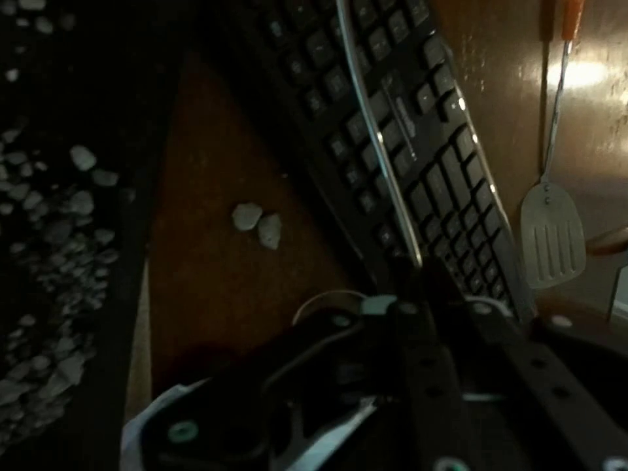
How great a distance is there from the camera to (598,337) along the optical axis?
0.367 ft

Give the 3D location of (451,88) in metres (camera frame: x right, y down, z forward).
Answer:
(0.087, -0.093, 0.302)

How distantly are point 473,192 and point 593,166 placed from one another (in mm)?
218

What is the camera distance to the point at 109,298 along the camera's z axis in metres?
0.198

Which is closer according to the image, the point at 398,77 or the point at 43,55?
the point at 43,55

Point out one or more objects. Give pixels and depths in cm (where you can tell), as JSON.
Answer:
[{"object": "table", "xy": [200, 261], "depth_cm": 24.0}, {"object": "spoon handle", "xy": [379, 141]}]

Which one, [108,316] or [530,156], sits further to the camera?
[530,156]

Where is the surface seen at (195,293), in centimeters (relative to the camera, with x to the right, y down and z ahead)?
(-5.9, 2.9, 24.2)

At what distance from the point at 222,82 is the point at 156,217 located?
0.230ft

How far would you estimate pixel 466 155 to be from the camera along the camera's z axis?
1.046 ft

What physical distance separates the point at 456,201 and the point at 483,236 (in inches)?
1.85

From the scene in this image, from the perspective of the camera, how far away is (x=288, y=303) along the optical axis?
0.911 feet

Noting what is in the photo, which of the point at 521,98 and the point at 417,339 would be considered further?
the point at 521,98

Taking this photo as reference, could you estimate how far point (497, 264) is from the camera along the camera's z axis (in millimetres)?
373

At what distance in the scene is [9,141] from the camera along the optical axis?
0.559 ft

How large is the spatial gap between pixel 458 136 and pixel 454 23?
76 mm

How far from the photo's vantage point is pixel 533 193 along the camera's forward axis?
411 mm

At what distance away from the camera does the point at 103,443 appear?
0.675 ft
